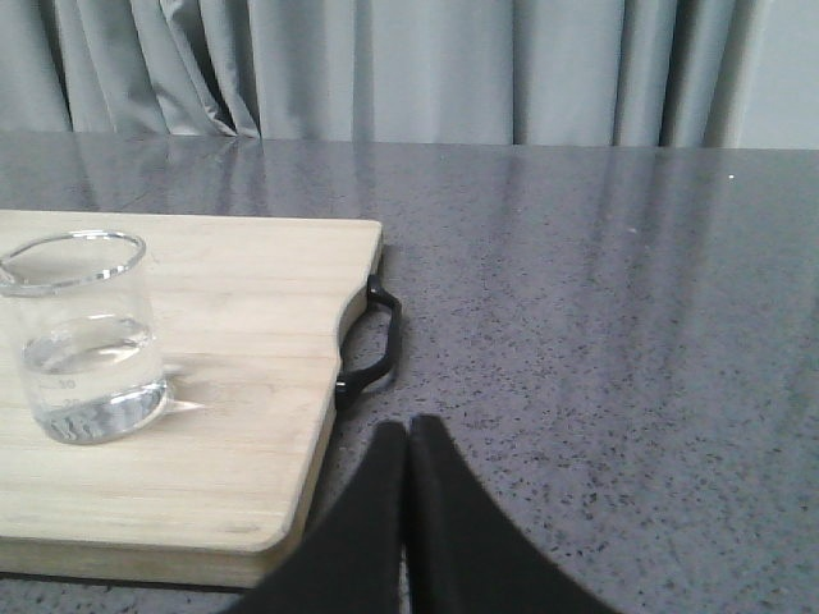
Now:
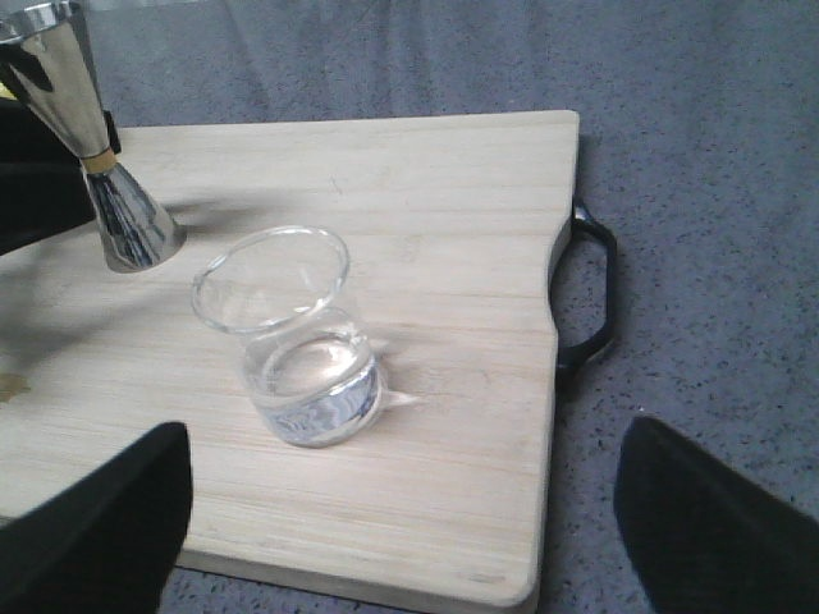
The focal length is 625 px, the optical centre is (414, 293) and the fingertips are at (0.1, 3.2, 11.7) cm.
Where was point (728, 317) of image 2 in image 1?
[485, 362]
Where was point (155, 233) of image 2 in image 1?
out of view
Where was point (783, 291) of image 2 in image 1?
[528, 346]
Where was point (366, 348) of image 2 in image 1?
[153, 351]
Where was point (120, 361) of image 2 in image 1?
out of view
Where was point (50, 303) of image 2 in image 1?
out of view
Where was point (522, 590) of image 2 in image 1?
[275, 535]
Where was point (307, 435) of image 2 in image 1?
[82, 434]
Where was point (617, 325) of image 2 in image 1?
[397, 367]
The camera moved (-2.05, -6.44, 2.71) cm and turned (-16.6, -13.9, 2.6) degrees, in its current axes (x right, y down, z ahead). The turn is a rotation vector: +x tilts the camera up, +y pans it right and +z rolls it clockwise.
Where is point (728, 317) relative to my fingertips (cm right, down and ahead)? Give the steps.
Same point in image 1: (485, 362)
Lens distortion: small
Without the rotation = (485, 362) rotated by (16.6, 13.9, -2.6) degrees = (648, 170)
Parallax in y = 170 - 317 = -147 px
Pixels from centre = 170 - 293 = -123 px
Depth = (focal length * move down - pixels from centre * move ahead) / parallax = (625 * (-6.44) - (-123) * 2.71) / (-147) = (-4025 - (-333.33)) / (-147) = -3691.67 / (-147) = 25.1 cm
Right of the camera = (x - centre x) * depth / focal length = (728 - 414) * 25.1 / 625 = 12.6 cm
Down from the camera = (y - centre y) * depth / focal length = (317 - 293) * 25.1 / 625 = 1.0 cm
Offset = (right, down, depth) - fingertips = (12.6, 1.0, 25.1) - (0.1, 3.2, 11.7) = (12.5, -2.2, 13.4) cm
Between the fingers? no
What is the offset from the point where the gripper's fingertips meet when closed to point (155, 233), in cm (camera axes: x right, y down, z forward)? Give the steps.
Same point in image 1: out of view, so can't triangulate
Depth by eye ~ 31.0 cm
Right of the camera ~ -12.7 cm
Down from the camera ~ -2.9 cm
Offset = (right, down, depth) - fingertips = (-12.7, -2.9, 31.0) - (0.1, 3.2, 11.7) = (-12.8, -6.1, 19.3) cm
Between the fingers? no
